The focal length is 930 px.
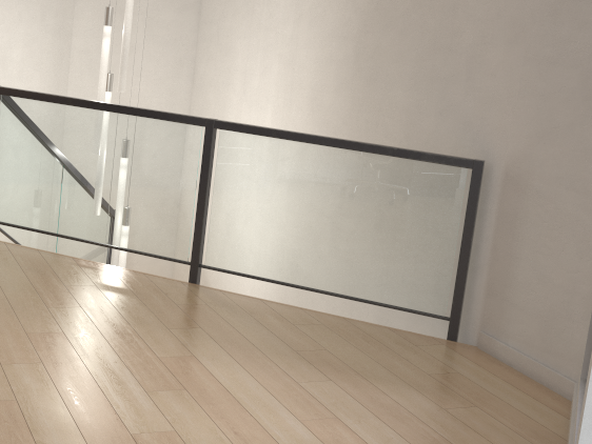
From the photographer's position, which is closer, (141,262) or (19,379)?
(19,379)

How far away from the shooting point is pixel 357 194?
207 inches

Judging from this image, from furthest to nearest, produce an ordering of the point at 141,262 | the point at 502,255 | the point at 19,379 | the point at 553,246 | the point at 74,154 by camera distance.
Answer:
the point at 141,262
the point at 74,154
the point at 502,255
the point at 553,246
the point at 19,379

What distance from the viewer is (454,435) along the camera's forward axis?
156 inches

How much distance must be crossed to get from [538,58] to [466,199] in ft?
3.00

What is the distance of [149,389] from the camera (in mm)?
3994

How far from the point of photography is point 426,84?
561 cm

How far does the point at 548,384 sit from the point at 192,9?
5504 millimetres

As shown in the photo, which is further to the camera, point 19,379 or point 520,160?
point 520,160

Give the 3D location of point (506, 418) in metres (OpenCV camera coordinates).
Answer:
(0.92, 0.86, 4.23)

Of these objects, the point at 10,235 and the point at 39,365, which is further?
the point at 10,235

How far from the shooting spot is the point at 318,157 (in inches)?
209

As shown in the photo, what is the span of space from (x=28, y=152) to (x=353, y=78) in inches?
87.3

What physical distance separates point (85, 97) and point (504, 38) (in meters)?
4.73

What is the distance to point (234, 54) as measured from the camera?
26.7 ft

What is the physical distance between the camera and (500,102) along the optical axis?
5007 mm

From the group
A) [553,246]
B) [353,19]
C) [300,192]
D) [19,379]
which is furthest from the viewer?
[353,19]

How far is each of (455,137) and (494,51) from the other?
1.83 ft

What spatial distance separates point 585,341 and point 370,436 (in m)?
1.26

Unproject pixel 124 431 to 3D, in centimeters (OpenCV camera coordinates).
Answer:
(-65, 79, 357)

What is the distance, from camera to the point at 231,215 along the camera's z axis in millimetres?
5525

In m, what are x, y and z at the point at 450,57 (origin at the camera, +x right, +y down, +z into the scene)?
(0.89, -0.95, 5.40)

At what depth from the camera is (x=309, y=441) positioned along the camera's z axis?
3.72 metres
